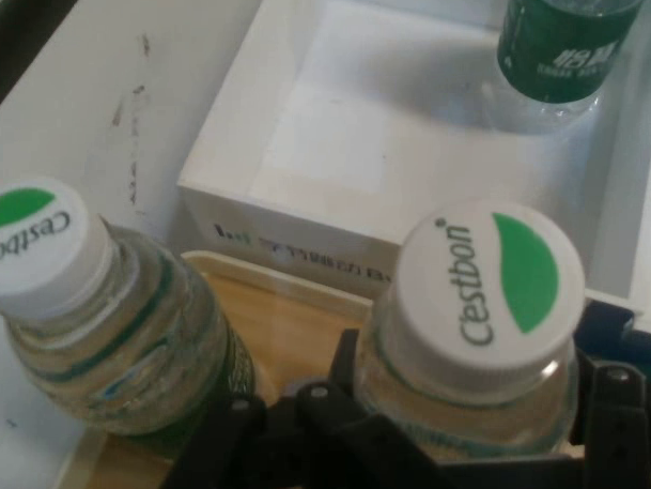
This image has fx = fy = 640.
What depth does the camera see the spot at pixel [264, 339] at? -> 13 inches
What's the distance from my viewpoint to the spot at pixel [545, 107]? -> 14 inches
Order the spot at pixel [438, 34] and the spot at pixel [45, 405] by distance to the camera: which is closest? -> the spot at pixel [45, 405]
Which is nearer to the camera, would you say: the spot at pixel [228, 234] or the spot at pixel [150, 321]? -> the spot at pixel [150, 321]
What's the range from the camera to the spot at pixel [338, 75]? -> 16 inches
